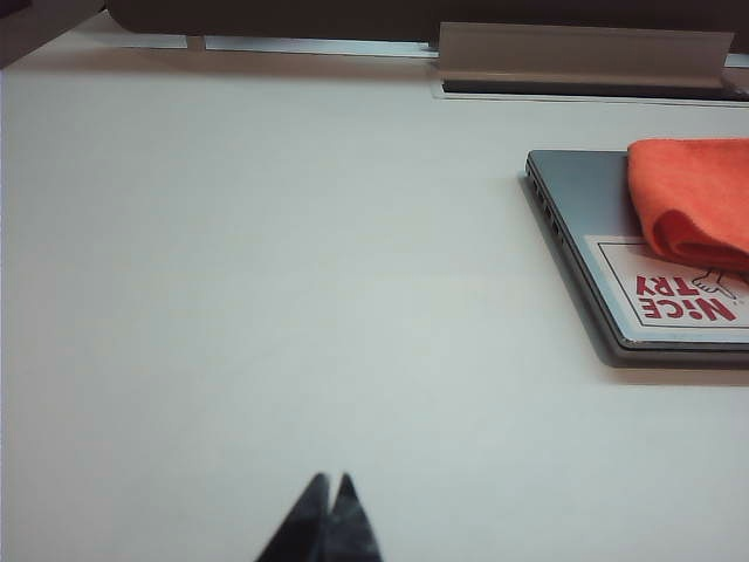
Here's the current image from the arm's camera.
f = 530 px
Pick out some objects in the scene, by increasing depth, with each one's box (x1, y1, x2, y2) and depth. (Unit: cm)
1. gray laptop: [527, 150, 749, 368], 28.9 cm
2. orange cloth: [628, 138, 749, 272], 34.3 cm

